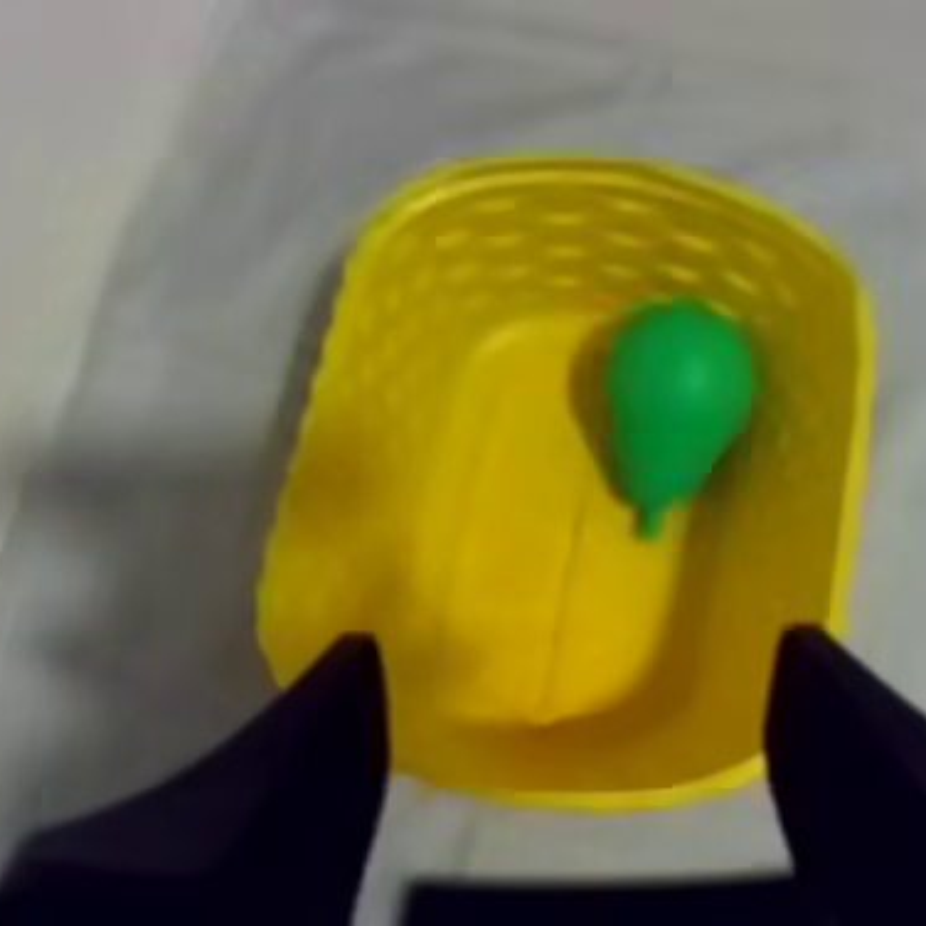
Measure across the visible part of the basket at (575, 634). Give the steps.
True span ≈ 19.2 cm
Opposite edges: (306, 413), (853, 550)
Apparent span = sqrt((853 - 306)^2 + (550 - 413)^2) = 564 px
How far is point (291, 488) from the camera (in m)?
0.318
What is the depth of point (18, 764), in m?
0.394
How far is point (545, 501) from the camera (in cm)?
42.8
